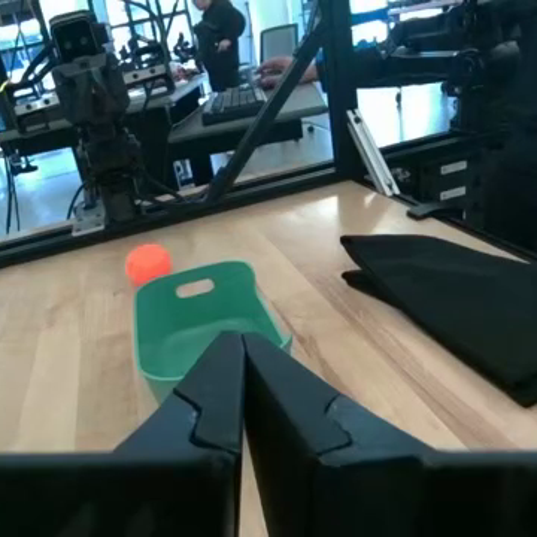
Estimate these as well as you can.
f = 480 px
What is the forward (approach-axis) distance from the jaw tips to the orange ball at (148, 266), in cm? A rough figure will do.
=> 41 centimetres
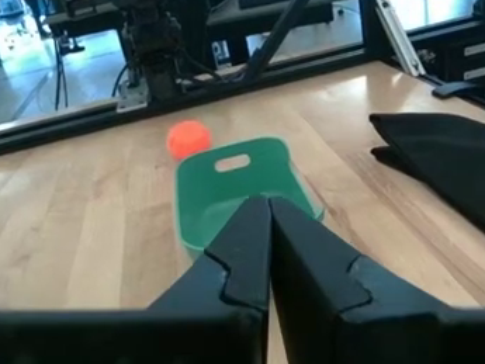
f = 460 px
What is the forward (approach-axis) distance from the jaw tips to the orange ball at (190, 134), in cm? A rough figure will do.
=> 41 centimetres
